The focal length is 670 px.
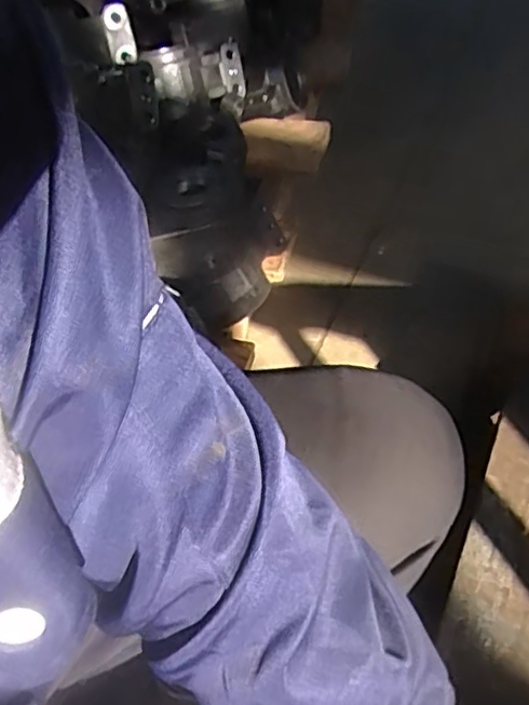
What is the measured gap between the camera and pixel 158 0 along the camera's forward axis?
1.042m

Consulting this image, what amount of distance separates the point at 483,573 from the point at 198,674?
1.399 feet

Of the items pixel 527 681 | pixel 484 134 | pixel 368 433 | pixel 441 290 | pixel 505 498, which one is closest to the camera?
pixel 368 433

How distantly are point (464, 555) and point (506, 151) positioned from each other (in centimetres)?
91.1

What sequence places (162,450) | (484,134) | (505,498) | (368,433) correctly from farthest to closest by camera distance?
(484,134) > (505,498) > (368,433) > (162,450)

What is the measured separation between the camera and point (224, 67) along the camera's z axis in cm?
104.3

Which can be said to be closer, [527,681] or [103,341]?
[103,341]

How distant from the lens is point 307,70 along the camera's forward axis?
49.59 inches

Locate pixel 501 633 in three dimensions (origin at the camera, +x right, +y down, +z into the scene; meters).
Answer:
(0.212, 0.251, 0.611)

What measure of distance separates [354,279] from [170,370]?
2.844ft

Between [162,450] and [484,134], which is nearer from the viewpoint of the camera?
[162,450]

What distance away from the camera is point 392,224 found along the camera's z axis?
1.162 meters

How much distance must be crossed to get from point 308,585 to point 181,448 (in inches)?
3.42

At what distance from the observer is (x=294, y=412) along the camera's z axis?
0.341 m

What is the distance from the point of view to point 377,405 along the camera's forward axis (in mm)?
340

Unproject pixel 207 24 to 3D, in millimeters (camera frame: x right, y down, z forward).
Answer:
(-91, -524, 1046)

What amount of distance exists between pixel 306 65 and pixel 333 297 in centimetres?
49.3

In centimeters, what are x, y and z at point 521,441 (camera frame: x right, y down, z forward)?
(27.5, 9.4, 72.2)

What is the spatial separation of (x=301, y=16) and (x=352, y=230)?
0.394m

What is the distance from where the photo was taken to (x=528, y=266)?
1.089 meters

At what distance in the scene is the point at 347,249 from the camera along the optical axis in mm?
1170

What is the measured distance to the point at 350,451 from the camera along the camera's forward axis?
33.3 centimetres

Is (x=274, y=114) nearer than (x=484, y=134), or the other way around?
(x=274, y=114)
